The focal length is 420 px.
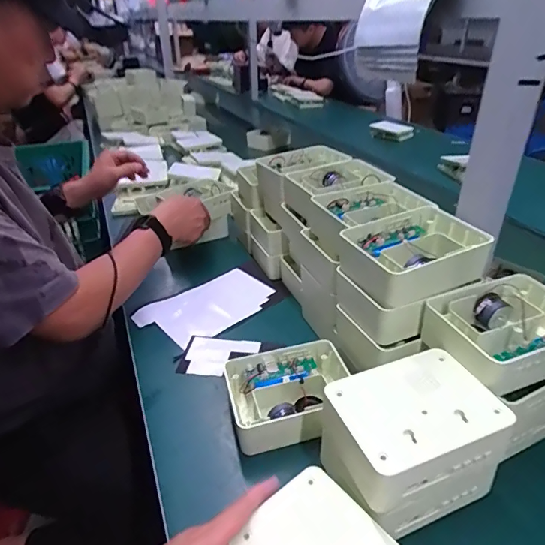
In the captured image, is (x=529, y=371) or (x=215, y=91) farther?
(x=215, y=91)

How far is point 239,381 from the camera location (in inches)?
20.44

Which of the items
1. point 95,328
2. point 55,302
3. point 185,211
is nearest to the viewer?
point 55,302

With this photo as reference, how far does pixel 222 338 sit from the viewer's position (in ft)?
2.089

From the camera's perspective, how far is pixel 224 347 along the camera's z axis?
0.614 m

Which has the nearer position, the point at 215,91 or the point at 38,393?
the point at 38,393

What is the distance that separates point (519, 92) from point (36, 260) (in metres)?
0.572

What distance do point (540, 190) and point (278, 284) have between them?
679 millimetres

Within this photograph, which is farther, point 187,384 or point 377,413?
point 187,384

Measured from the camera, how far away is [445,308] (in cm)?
46.0

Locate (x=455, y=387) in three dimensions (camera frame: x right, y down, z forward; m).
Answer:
(0.167, 0.105, 0.387)

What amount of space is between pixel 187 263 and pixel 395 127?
1068 mm

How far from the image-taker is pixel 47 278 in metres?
0.537

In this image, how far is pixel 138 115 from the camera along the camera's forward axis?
1.701 metres

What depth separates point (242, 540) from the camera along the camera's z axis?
0.336 m

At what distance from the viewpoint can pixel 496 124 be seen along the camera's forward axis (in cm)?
44.8

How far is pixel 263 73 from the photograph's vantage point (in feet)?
8.243

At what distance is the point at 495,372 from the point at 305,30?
95.04 inches

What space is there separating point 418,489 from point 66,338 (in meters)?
0.476

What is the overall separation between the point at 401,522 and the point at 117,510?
0.661m

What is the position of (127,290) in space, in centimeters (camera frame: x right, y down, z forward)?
(-21.5, 2.6, 62.9)

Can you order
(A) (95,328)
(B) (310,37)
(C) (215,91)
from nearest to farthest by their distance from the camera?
(A) (95,328) < (C) (215,91) < (B) (310,37)

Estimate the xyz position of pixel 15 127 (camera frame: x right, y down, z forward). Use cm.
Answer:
(-139.5, -78.8, 230.1)
